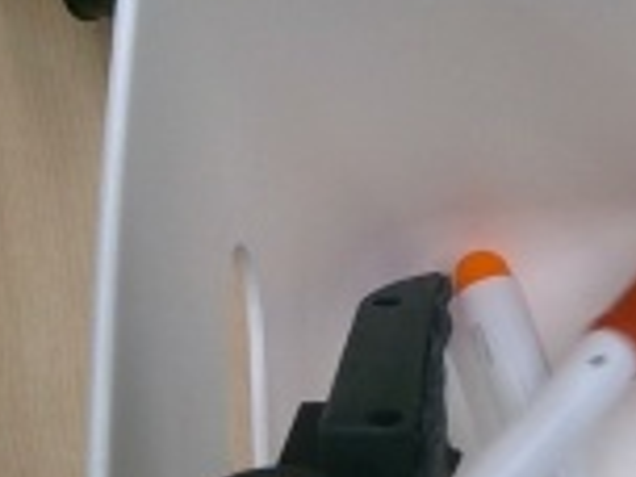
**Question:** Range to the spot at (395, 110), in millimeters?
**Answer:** approx. 178 mm

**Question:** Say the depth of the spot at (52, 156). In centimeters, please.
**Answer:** approx. 26.9 cm

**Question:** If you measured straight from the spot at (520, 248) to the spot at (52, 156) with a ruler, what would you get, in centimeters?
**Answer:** approx. 13.3 cm

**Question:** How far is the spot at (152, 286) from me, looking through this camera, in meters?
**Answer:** approx. 0.099 m

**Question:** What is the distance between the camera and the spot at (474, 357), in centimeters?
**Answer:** approx. 22.0 cm

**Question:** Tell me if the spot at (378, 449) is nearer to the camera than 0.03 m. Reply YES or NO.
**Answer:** NO

